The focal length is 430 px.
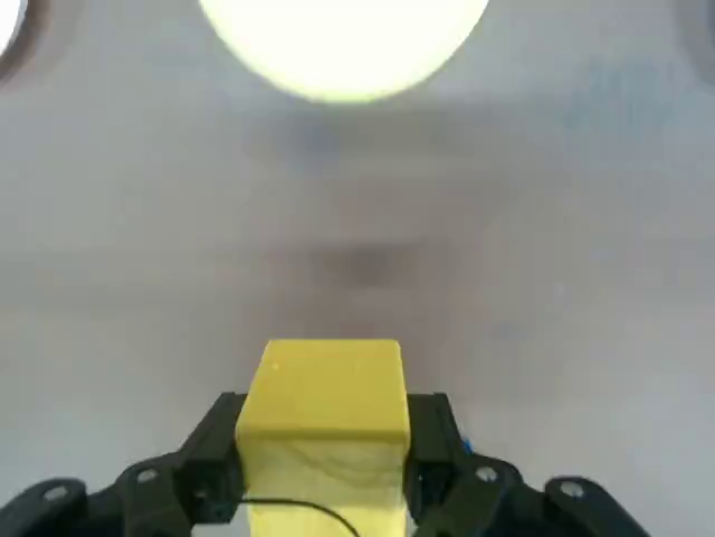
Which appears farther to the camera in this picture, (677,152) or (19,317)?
(19,317)

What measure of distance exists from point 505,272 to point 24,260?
15.16 inches

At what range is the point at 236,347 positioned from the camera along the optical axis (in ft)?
1.238

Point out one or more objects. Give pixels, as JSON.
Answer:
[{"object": "yellow cube", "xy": [326, 420]}]

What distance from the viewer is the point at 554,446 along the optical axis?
0.428 m

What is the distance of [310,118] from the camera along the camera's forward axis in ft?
0.974

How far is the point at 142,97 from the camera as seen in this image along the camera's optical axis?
0.955ft

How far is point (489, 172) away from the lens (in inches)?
12.30

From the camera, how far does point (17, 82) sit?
0.943 ft

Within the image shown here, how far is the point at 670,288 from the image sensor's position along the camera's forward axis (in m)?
0.352

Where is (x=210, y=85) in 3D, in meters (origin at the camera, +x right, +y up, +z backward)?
(-0.101, 0.126, -0.288)

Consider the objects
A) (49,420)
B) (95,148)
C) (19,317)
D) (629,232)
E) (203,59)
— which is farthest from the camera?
(49,420)

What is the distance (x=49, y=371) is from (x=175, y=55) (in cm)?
30.3

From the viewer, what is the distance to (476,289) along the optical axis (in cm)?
35.3

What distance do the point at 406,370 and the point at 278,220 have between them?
0.573 ft

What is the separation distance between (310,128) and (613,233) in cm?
24.4

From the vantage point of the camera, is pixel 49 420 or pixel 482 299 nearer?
pixel 482 299

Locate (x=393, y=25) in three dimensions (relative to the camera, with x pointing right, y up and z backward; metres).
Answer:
(0.020, 0.154, -0.267)
